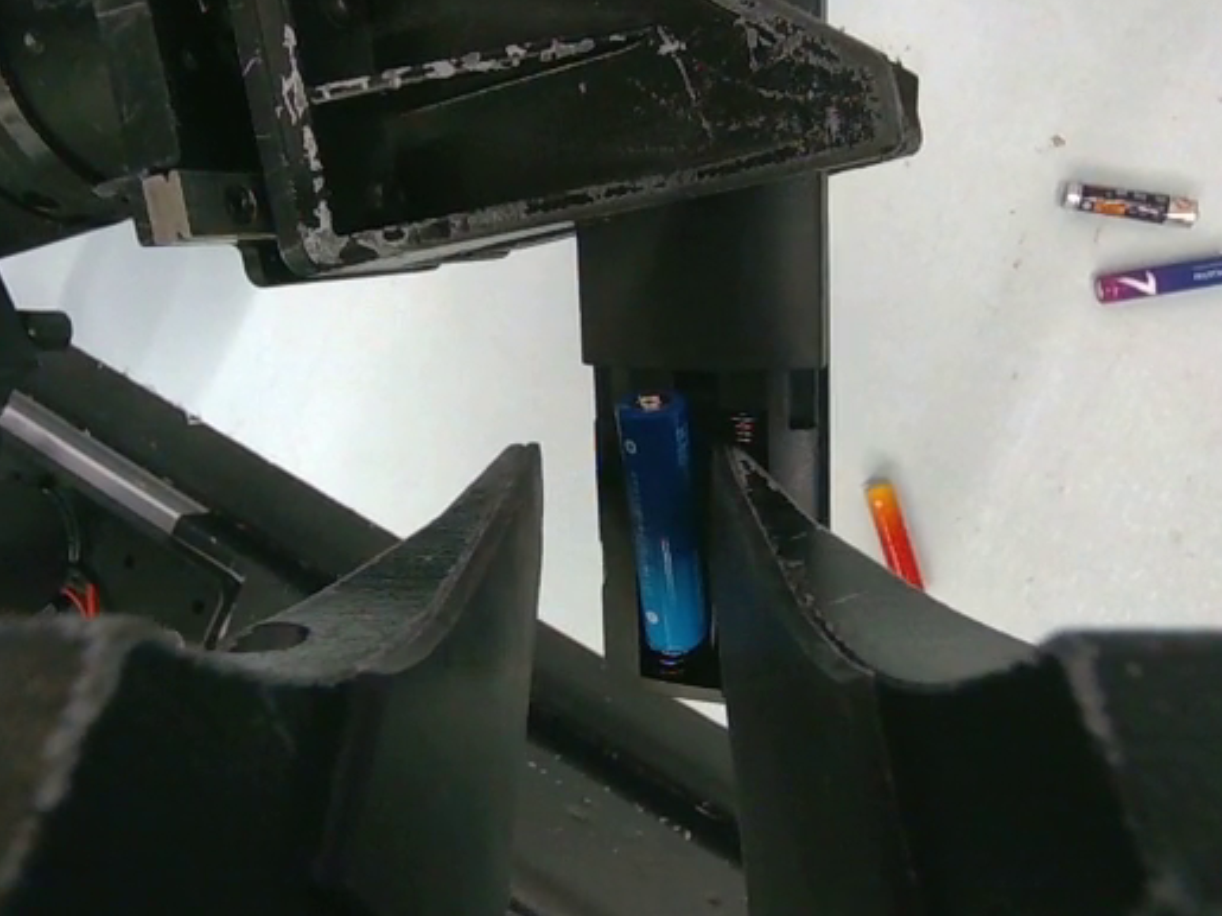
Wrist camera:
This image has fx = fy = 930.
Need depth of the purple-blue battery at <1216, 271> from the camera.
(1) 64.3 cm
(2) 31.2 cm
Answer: (2)
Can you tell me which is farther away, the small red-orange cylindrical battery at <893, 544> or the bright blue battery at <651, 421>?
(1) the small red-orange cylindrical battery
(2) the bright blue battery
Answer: (1)
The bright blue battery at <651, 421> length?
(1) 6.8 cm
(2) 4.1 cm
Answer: (2)
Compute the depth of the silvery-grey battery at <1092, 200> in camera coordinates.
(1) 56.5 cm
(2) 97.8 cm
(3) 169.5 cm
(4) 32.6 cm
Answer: (4)
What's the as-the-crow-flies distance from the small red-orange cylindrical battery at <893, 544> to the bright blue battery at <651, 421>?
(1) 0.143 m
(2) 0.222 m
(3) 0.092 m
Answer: (2)
